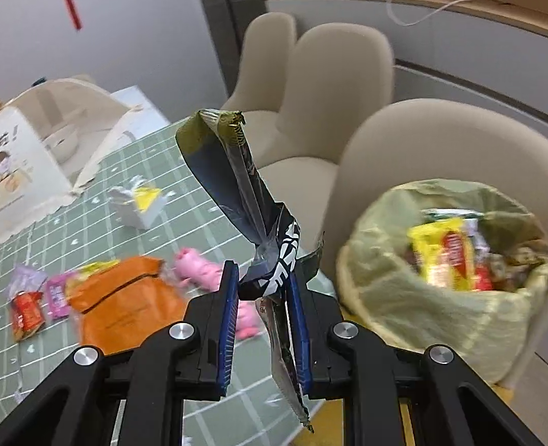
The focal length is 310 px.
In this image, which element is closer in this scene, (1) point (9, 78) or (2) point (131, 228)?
(2) point (131, 228)

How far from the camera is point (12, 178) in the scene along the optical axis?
525 mm

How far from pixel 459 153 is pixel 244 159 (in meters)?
0.364

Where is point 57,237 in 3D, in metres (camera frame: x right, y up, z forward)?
(-0.405, -0.037, 0.491)

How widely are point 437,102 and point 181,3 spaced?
1988 millimetres

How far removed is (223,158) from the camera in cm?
10.5

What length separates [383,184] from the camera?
0.420 m

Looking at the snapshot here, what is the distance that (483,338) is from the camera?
0.213 metres

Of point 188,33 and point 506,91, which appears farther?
point 188,33

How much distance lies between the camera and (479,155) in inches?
13.38

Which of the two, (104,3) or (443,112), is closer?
(443,112)

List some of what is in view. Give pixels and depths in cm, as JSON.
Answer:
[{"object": "dark twisted foil wrapper", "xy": [245, 206], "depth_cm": 11.6}, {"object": "yellow-green plastic trash bag", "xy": [412, 289], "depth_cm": 25.1}]

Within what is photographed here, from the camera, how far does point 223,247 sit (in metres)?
0.411

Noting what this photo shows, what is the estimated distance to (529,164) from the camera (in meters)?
0.294

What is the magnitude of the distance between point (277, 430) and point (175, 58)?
218.0cm

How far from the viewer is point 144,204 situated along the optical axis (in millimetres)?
459

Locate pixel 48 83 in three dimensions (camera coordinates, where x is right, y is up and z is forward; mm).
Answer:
(-658, 391, 678)

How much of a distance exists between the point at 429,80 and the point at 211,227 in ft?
2.371
